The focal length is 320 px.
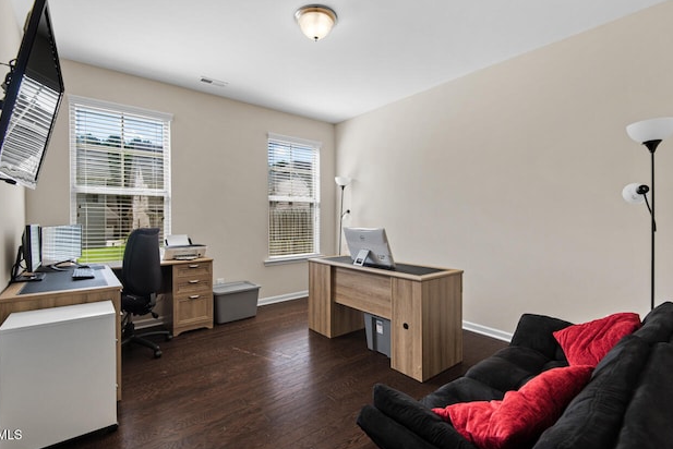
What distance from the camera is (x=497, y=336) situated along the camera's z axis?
11.0 ft

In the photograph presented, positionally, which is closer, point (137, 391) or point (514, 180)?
point (137, 391)

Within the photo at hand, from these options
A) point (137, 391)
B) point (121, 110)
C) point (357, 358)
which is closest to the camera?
point (137, 391)

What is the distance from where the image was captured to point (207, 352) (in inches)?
119

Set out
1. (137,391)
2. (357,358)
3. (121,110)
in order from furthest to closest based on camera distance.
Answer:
(121,110)
(357,358)
(137,391)

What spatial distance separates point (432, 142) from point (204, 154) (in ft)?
9.39

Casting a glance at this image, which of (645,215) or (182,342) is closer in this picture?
(645,215)

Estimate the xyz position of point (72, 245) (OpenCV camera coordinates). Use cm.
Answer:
(-253, 20, 307)

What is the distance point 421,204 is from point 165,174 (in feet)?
10.4

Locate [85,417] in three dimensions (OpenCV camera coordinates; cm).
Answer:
(-141, 109, 181)

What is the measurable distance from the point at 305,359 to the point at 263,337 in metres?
0.72

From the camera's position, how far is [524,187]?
125 inches

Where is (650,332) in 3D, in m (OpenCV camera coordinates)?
(1.29, 0.45, 1.33)

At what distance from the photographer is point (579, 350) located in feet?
5.64

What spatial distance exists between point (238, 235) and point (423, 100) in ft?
9.83

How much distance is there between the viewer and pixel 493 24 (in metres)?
2.65

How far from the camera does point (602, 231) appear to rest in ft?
8.87

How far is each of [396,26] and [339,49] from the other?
598 millimetres

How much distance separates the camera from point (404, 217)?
4.31m

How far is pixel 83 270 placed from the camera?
268 cm

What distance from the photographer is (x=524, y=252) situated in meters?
3.17

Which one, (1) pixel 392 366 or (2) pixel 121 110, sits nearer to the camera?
(1) pixel 392 366

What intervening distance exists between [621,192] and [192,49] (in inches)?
155
